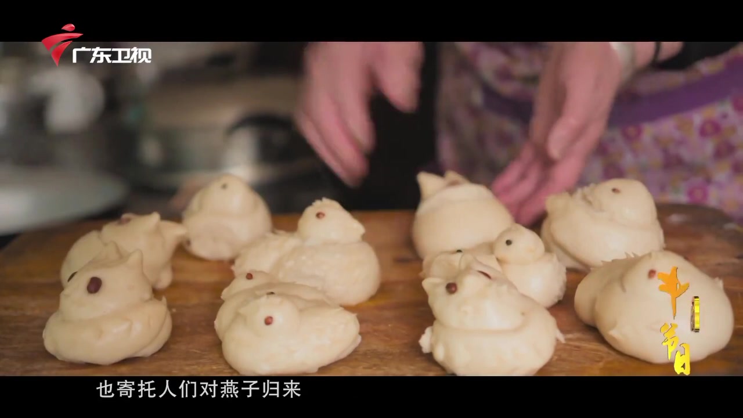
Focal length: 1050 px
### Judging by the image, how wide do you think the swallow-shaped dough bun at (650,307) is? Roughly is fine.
The true width of the swallow-shaped dough bun at (650,307) is 8 cm.

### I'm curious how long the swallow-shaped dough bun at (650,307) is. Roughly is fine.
The real-world length of the swallow-shaped dough bun at (650,307) comes to approximately 11 cm.

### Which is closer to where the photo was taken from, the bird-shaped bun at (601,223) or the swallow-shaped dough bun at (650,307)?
Of the bird-shaped bun at (601,223) and the swallow-shaped dough bun at (650,307), the camera is closer to the swallow-shaped dough bun.

